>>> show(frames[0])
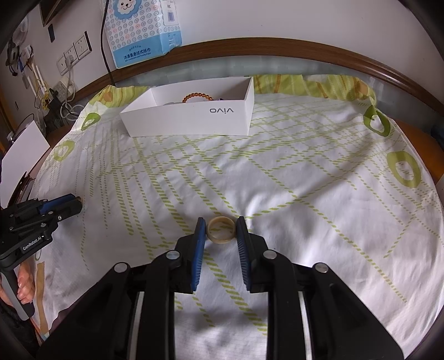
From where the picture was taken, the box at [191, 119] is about 0.193 meters away.
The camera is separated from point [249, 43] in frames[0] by 0.247 meters.
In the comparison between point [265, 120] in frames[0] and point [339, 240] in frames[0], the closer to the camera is point [339, 240] in frames[0].
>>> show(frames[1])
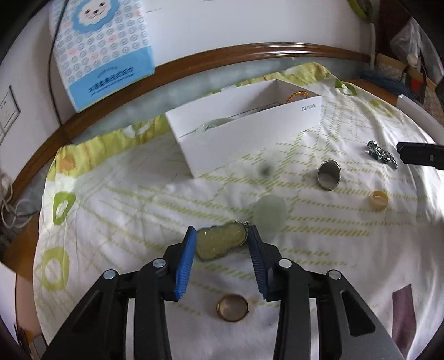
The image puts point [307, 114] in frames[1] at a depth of 0.180 meters.
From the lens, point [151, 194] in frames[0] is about 0.159 meters away.
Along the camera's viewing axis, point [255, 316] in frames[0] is 0.081 meters out.
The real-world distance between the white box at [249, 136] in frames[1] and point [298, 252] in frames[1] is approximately 0.119 meters.
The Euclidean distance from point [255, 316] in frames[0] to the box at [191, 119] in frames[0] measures 0.204 meters.
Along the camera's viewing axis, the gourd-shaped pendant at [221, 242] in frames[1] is 0.124 meters out.
